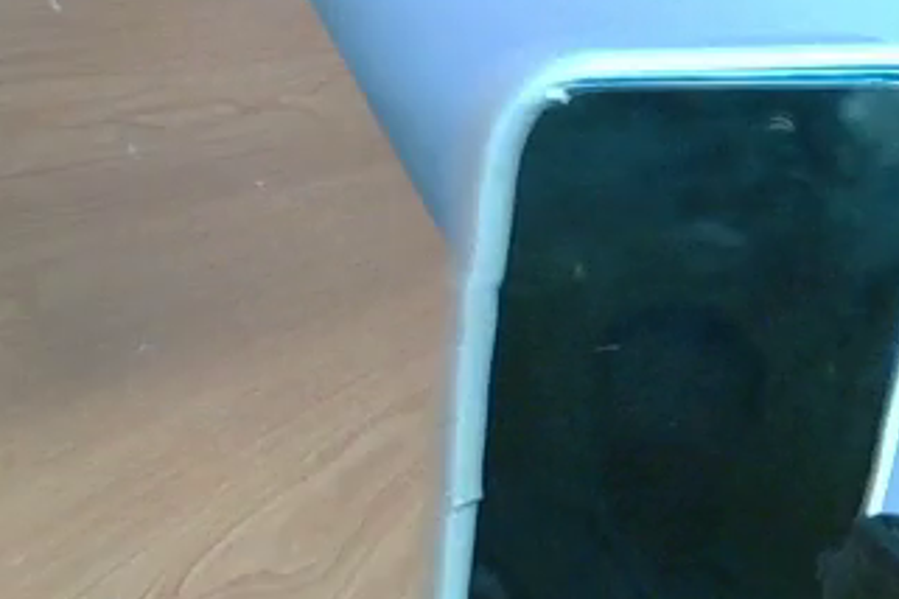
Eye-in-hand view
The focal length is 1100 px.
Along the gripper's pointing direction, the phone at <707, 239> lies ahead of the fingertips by 0.067 meters.
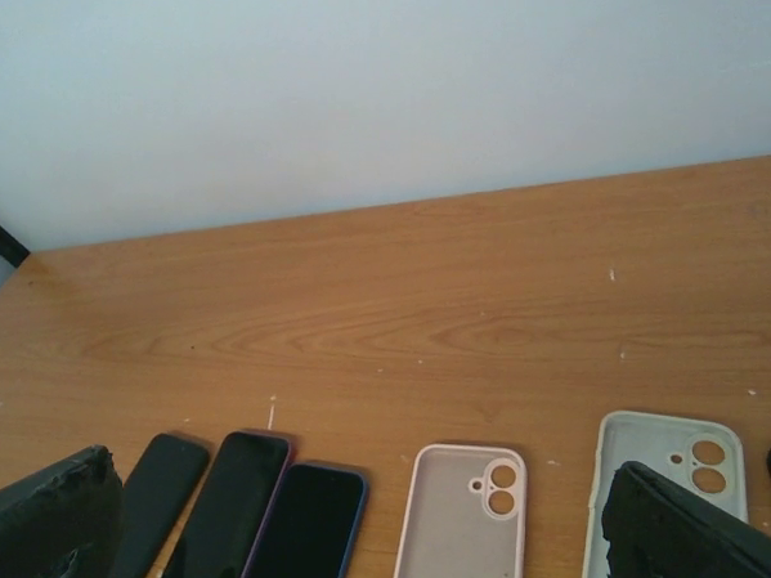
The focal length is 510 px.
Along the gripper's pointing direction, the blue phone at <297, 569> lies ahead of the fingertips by 0.146 meters.
